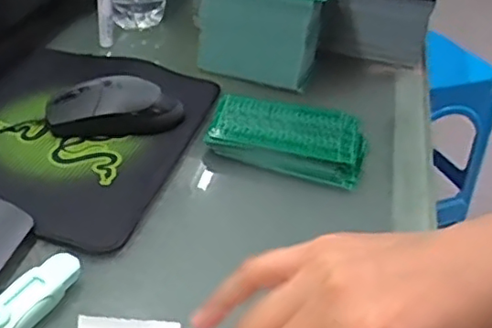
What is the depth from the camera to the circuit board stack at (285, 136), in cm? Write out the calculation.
Edges: (212, 117), (365, 157)
Real size across the line of sight ≈ 12.8 cm
Size in the image = √((365 − 212)² + (157 − 117)²) = 158 px
Focal length ≈ 600 px
Distance = focal length × real size ÷ size in the image = 600 × 12.8 ÷ 158 = 48.6 cm
